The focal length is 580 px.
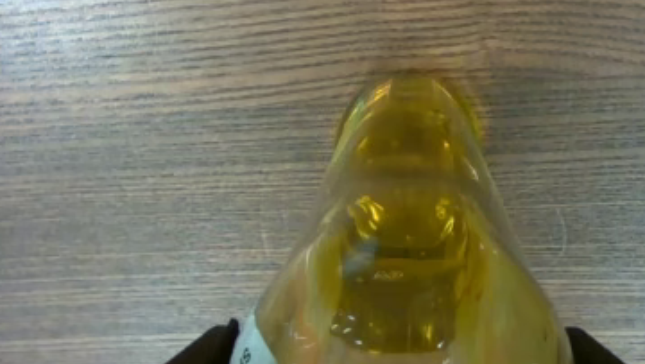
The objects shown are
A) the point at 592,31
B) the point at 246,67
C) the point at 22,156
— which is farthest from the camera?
the point at 22,156

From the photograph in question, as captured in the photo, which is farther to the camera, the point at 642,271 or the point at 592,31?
the point at 642,271

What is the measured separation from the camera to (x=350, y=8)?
17.5 centimetres

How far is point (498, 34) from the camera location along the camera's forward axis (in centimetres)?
17.1

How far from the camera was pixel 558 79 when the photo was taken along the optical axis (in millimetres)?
173

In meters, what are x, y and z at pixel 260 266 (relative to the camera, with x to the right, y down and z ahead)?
(-0.021, 0.029, 0.211)

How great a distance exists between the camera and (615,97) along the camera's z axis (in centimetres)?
17.1

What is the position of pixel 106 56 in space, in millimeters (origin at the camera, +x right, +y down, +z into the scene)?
(-68, -40, 193)

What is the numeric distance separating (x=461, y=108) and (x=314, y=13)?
5.5cm

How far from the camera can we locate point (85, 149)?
20.5 centimetres

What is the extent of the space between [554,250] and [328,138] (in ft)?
0.281

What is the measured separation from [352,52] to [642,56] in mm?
90

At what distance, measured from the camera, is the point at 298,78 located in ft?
0.608

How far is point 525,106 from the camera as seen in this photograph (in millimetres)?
177

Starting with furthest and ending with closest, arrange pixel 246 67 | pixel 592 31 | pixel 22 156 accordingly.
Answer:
pixel 22 156 > pixel 246 67 > pixel 592 31

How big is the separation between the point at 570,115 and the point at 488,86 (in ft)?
0.092

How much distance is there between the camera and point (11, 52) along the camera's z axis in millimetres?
197

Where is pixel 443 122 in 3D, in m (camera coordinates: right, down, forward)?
(0.039, -0.019, 0.180)

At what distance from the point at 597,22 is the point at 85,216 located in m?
0.182

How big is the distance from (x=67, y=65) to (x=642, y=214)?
0.195 metres

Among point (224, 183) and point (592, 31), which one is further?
point (224, 183)

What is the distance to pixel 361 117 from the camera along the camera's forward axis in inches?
7.28

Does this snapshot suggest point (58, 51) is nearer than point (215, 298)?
Yes
